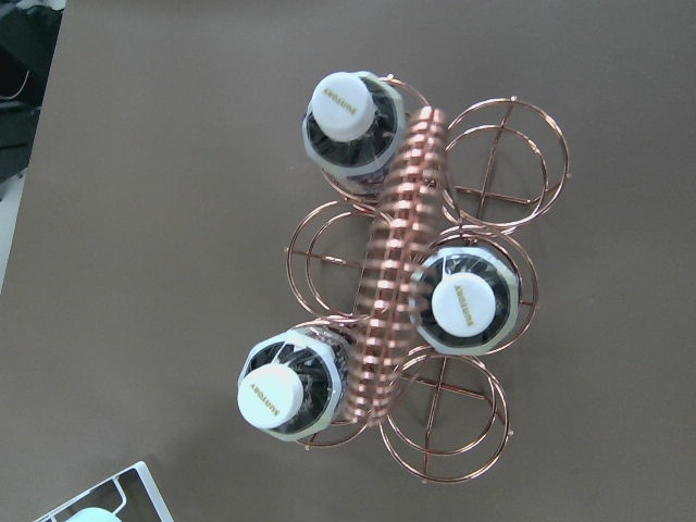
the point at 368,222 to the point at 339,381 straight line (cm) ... 18
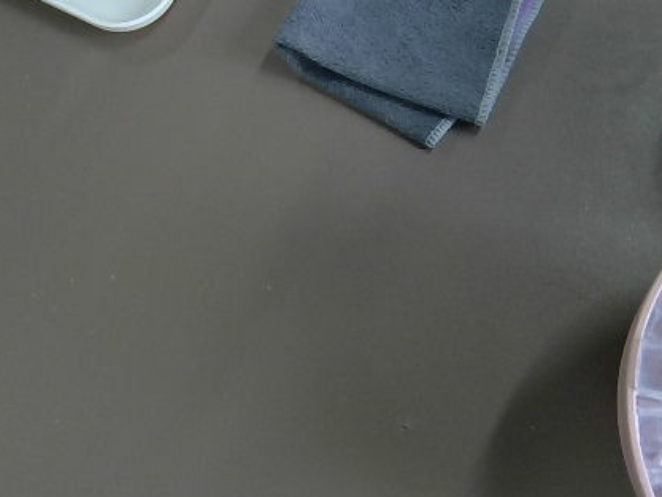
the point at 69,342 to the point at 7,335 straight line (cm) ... 4
